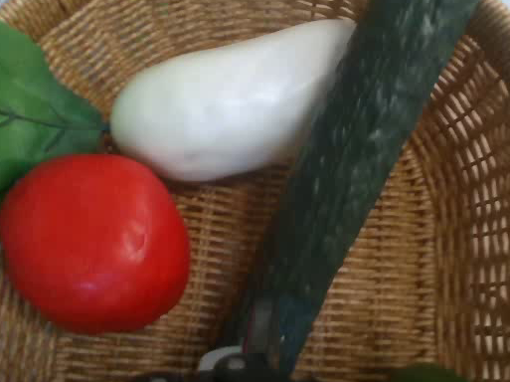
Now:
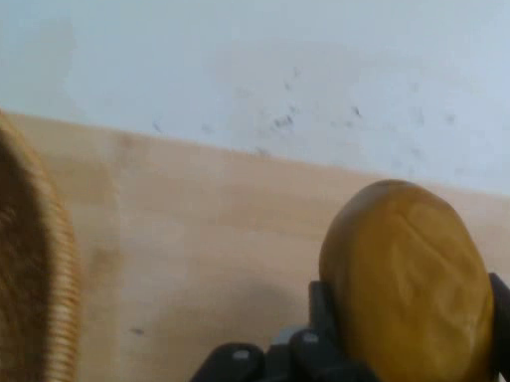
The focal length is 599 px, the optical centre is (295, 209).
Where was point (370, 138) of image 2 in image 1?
out of view
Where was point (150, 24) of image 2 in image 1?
out of view
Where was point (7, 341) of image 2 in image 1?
[441, 203]
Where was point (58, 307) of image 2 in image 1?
out of view
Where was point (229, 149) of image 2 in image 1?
out of view
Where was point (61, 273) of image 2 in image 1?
out of view
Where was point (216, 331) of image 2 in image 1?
out of view
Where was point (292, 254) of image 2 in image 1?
out of view
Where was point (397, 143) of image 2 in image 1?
out of view
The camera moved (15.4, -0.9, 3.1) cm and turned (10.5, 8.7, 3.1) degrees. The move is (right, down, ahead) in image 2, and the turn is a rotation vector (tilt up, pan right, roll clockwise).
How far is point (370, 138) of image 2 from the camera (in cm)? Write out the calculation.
In image 1: out of view, so can't triangulate
Estimated depth ≈ 35.4 cm
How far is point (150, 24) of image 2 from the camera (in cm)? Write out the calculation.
In image 1: out of view, so can't triangulate
Estimated depth ≈ 37.1 cm
